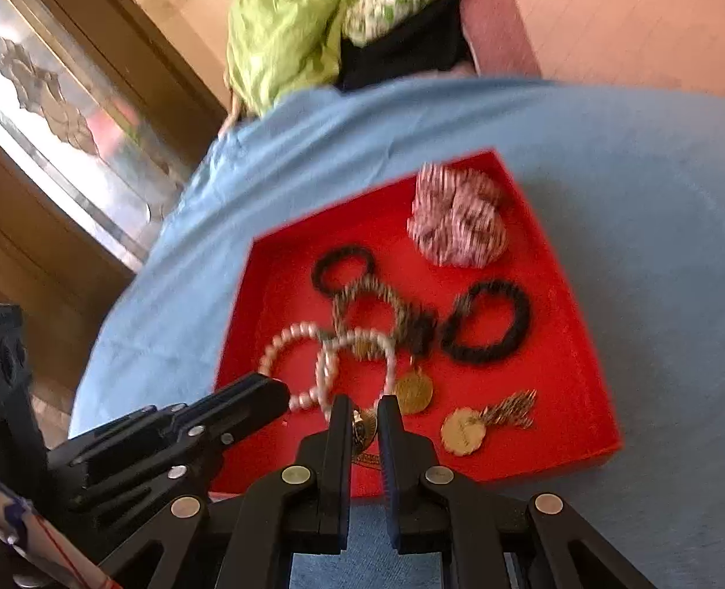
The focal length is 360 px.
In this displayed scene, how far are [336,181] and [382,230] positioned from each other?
4.94 inches

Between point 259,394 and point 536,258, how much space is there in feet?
0.614

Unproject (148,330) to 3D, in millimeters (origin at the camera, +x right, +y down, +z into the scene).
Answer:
(-278, 44, 401)

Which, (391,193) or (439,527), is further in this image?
(391,193)

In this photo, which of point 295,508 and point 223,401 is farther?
point 223,401

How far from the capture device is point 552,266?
0.594 ft

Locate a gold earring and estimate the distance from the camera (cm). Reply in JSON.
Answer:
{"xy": [363, 428], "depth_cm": 12.1}

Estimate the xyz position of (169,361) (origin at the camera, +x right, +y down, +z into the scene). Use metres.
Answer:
(-0.208, 0.070, 0.339)

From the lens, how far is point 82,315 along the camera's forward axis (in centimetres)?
75.5

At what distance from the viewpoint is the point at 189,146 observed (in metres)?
0.959

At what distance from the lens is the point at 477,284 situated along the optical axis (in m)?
0.216

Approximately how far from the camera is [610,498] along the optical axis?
0.384ft

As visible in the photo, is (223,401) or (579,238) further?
(579,238)

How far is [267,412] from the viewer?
153mm

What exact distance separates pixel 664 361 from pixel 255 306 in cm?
30.9

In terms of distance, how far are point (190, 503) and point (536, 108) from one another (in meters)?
0.443

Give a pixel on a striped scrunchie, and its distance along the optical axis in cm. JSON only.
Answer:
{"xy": [455, 226], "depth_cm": 22.4}

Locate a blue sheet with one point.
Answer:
[685,271]

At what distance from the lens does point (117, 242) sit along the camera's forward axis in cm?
82.2

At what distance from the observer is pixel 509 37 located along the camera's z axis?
36.4 centimetres
